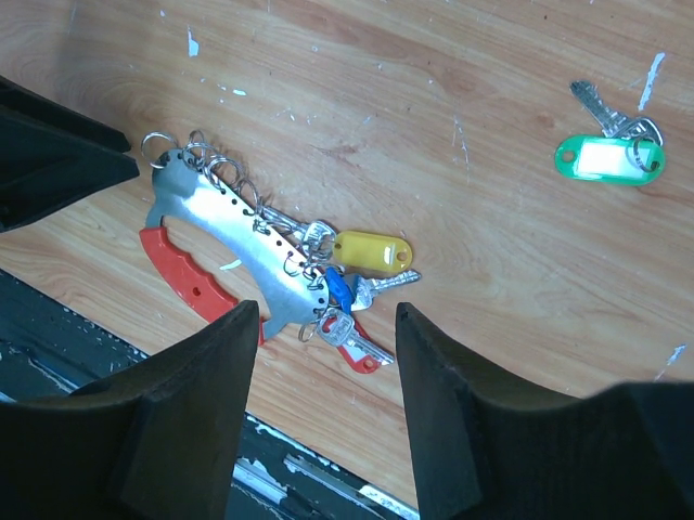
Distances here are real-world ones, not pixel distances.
A straight line from point 285,101 to point 338,66 would be 0.038 meters long.
Judging by eye, point 137,165 is 0.292 meters from the camera.
Point 285,101 appears at a camera distance of 0.253 meters.
Depth-wise, point 338,66 exceeds point 510,440 by 0.189 meters.
From where the picture was taken, point 435,95 is about 0.229 meters away.
Point 214,38 lies at roughly 0.256 meters from the camera.
The distance from the camera to point 424,70 is 0.228 meters.
Measured in 3D, the distance from point 214,38 to point 510,440 is 0.277 meters.
